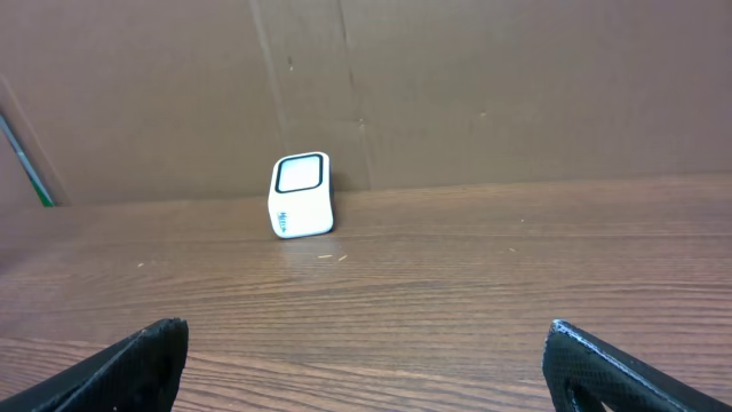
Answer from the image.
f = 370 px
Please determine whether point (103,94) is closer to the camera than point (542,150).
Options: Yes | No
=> No
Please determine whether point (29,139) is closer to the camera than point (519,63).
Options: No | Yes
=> No
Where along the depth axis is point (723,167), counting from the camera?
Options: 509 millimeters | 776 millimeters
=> 509 millimeters
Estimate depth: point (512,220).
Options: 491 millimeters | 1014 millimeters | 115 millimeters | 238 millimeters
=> 491 millimeters
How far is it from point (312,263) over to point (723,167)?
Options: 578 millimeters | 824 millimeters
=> 578 millimeters
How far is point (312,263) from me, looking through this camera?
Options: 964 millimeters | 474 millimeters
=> 474 millimeters
